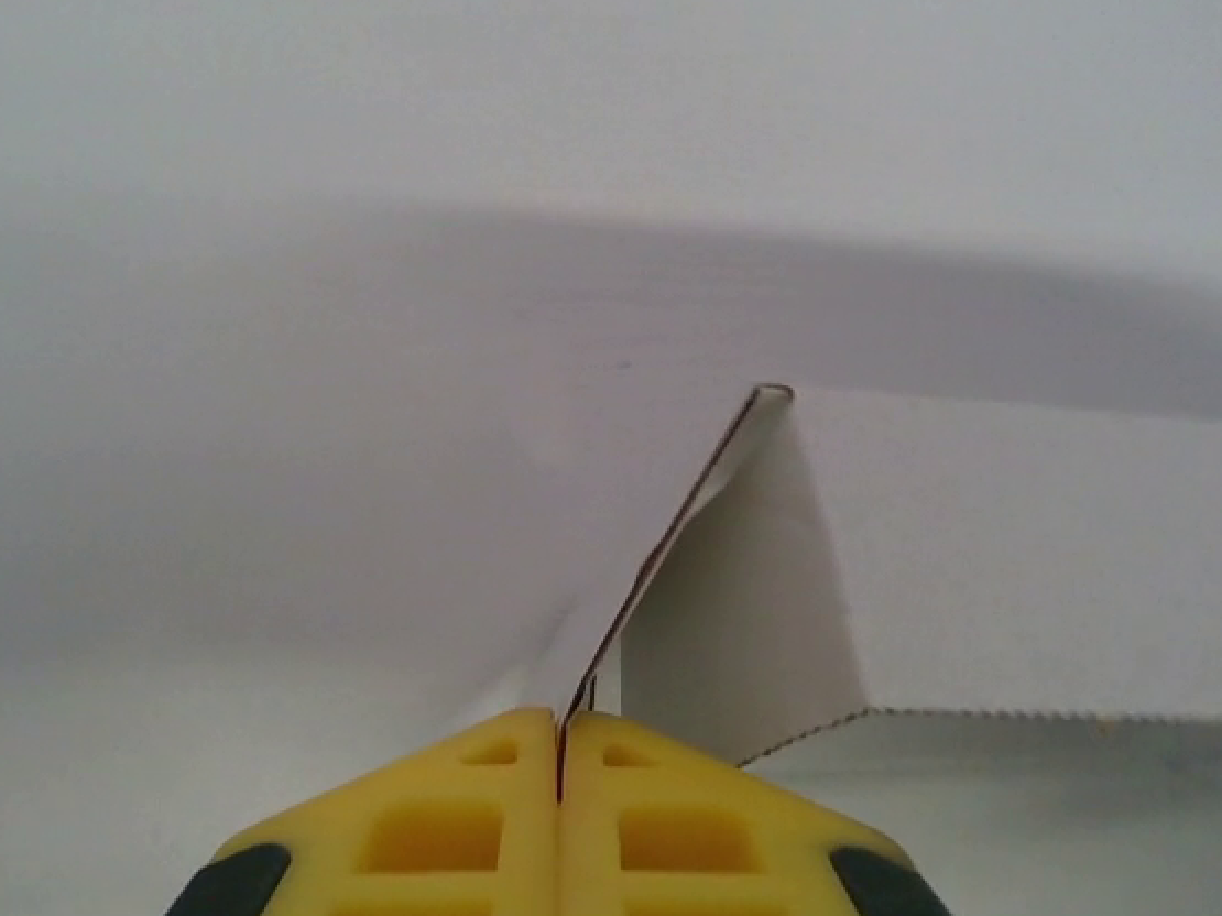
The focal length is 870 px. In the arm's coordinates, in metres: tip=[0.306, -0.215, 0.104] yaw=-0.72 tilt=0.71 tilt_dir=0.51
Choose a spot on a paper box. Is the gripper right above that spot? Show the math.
Paper box: pixel (1009, 551)
Going straight down, the gripper lands at: (454, 688)
Offset right in the picture ≈ 0.048 m
Offset up in the picture ≈ 0.022 m
Picture right, in the arm's axes = (cos(yaw), sin(yaw)) = (cos(-0.72), sin(-0.72)) = (0.752, -0.659)
Picture up, in the arm's axes = (-sin(yaw), cos(yaw)) = (0.659, 0.752)
Move = offset right × picture right + offset up × picture up = 0.048 × (0.752, -0.659) + 0.022 × (0.659, 0.752) = (0.051, -0.015) m
Target = tip + move = (0.306, -0.215) + (0.051, -0.015) = (0.357, -0.230) m
Length of the move = √(0.051² + (-0.015)²) = 0.053 m
Lined up (within 0.02 m)? 0.053 ≥ 0.02, so no
